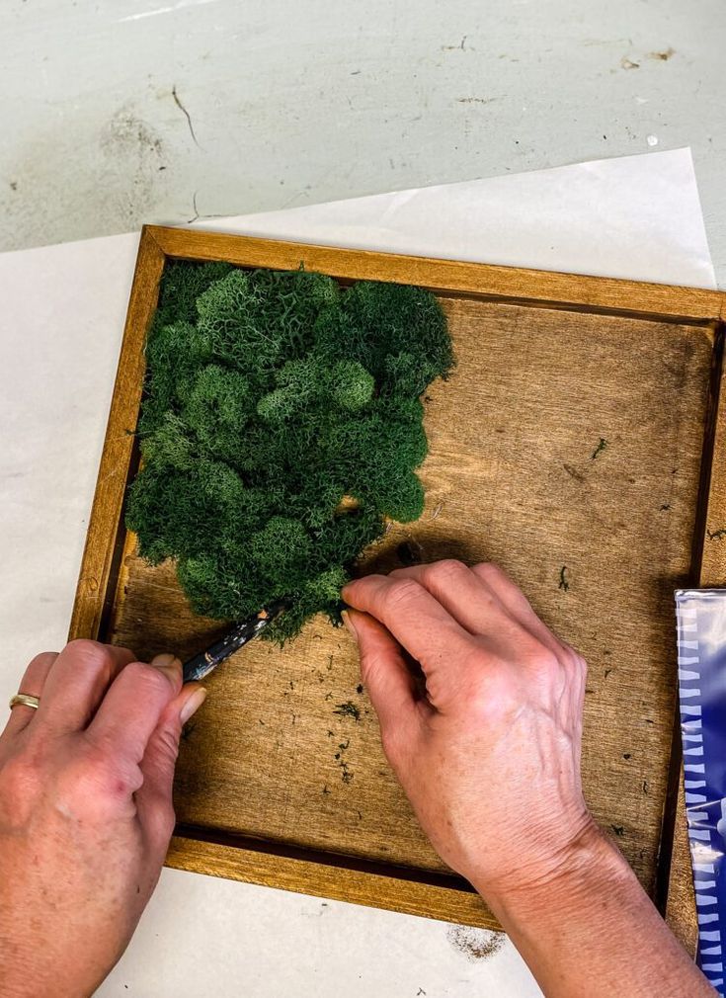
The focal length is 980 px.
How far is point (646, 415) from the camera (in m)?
0.504
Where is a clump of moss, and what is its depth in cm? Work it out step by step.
Location: (280, 432)
Edges: (219, 618), (330, 280)
Apparent size = √((330 - 219)² + (618 - 280)²) = 356 px
True size ≈ 17.5 cm
Depth = focal length × true size / apparent size = 980 × 17.5 / 356 = 48.2 cm
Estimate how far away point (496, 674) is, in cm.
43.2
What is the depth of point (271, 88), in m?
0.570
